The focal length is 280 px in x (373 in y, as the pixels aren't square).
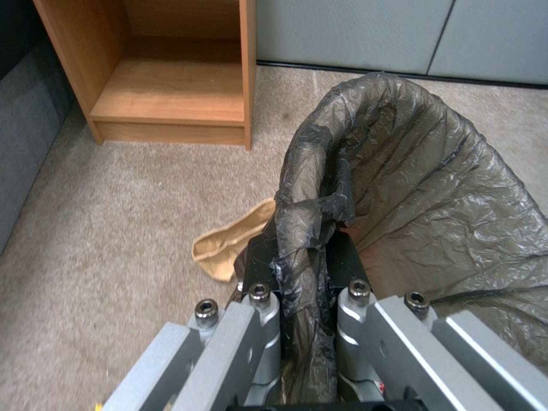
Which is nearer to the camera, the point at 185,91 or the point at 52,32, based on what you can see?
the point at 52,32

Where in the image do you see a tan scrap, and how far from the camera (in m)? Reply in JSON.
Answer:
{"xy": [228, 245], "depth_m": 0.526}

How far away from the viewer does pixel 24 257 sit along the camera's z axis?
549 millimetres

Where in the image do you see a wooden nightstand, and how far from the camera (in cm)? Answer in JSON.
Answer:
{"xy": [172, 73], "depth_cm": 75.4}

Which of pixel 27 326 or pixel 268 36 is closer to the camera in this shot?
pixel 27 326

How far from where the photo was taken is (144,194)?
637mm

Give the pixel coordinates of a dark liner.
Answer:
(411, 188)

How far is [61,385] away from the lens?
44.2 centimetres

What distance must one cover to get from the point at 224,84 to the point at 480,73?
825 mm

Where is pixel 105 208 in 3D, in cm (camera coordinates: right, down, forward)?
(-37.0, 0.1, 61.3)

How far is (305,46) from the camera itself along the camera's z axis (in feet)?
2.88

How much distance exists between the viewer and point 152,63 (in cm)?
77.4

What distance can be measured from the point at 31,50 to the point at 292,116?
63.1cm

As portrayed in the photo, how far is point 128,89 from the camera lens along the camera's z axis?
0.71 m

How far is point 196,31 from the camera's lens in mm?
842

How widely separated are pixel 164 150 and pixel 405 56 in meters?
0.76

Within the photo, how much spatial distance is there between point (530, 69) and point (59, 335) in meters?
1.35

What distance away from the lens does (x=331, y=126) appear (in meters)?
0.13

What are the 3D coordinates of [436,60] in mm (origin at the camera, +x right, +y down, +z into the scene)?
(524, -353, 881)

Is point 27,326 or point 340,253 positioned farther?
point 27,326
